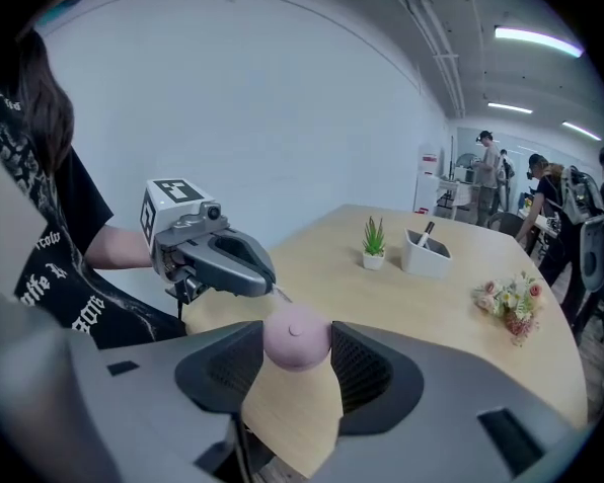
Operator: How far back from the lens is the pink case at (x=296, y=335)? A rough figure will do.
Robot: 10 cm
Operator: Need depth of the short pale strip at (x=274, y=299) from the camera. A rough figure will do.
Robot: 33 cm
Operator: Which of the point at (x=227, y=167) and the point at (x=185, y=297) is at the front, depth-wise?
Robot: the point at (x=185, y=297)
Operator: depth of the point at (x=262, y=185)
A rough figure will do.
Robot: 69 cm
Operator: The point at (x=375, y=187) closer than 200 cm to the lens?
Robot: yes
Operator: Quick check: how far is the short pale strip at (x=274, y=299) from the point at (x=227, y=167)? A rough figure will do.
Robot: 56 cm
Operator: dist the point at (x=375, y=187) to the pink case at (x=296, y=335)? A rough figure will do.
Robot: 144 cm
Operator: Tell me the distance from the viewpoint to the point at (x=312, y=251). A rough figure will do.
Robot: 50 cm
